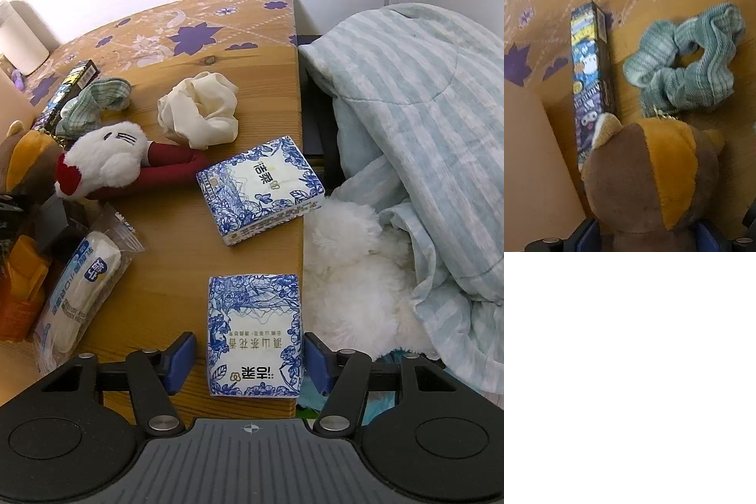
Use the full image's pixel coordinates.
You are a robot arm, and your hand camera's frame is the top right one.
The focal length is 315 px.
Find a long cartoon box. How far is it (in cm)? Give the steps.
Position in the image: (591, 67)
Edges: (572, 86), (612, 84)
Apparent size = sqrt((612 - 572)^2 + (86 - 84)^2) = 40 px
Real size ≈ 2.8 cm
Distance = focal length * real size / apparent size = 315 * 2.8 / 40 = 22.1 cm
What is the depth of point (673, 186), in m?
0.132
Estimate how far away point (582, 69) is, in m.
0.214
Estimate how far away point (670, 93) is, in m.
0.176
